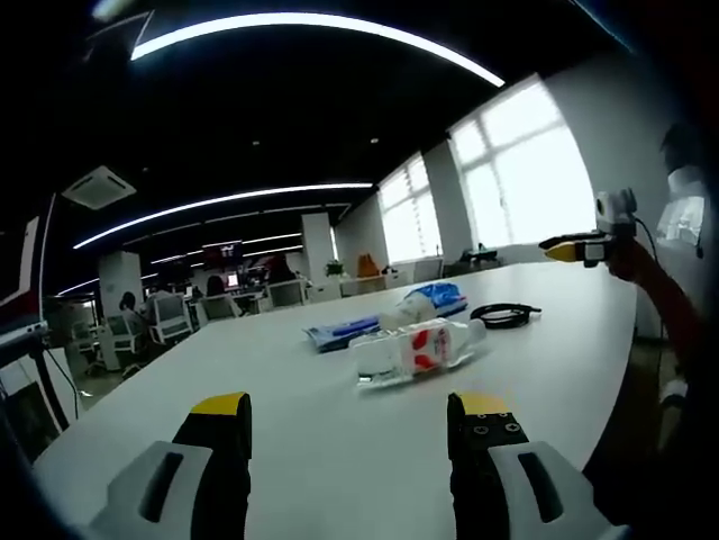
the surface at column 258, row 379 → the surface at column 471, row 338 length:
0.3 m
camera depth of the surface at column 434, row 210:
3.3 m
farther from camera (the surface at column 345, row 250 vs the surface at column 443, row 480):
the surface at column 345, row 250
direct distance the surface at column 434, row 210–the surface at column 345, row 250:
2.7 m
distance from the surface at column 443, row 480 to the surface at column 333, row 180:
4.7 m
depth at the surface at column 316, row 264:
5.2 m
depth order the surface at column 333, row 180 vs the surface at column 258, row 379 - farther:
the surface at column 333, row 180
